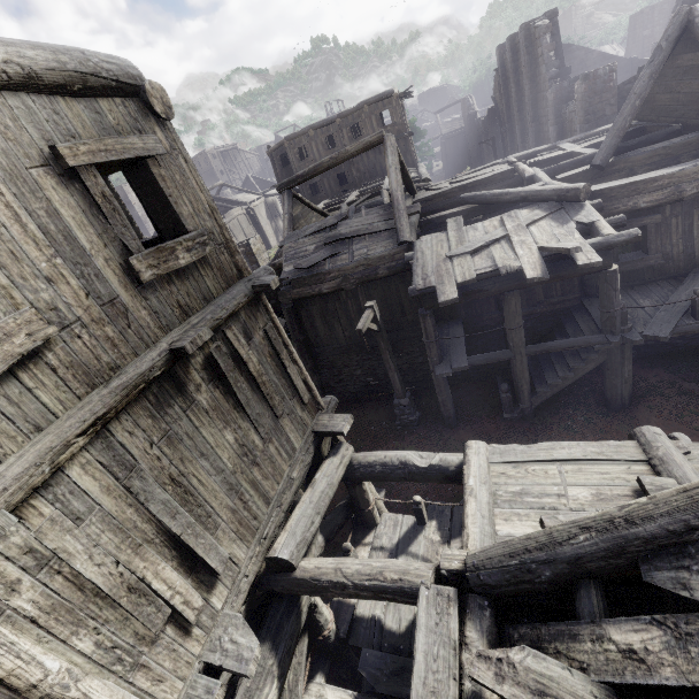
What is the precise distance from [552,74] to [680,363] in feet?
66.5

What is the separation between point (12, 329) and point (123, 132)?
258cm

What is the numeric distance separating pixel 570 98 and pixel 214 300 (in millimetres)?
25735

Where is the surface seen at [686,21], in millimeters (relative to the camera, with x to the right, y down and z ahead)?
(9847, -9594, 10912)

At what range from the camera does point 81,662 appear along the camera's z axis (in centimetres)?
293

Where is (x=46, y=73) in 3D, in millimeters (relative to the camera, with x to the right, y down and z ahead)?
(-2820, -2571, 3389)

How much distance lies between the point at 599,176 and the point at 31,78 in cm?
1433

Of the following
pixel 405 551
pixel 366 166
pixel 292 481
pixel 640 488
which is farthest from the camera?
pixel 366 166

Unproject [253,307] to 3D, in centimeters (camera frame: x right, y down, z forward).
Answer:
(-147, -64, 561)

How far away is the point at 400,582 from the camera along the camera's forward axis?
3.95 meters

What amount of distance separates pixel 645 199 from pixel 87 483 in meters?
13.3

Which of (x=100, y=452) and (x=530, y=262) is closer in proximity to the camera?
(x=100, y=452)

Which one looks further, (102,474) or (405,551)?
(405,551)

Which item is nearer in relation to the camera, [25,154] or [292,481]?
[25,154]

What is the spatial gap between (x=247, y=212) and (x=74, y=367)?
4408 cm

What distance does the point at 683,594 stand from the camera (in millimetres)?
2365

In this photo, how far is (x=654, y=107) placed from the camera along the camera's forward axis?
1365 cm

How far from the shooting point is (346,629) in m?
6.29

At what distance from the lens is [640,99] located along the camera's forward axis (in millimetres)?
11267

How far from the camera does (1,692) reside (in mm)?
2523

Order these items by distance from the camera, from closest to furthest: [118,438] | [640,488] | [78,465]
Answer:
[78,465] → [118,438] → [640,488]

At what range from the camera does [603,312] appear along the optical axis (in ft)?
31.3

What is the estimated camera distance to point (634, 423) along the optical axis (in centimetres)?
1023
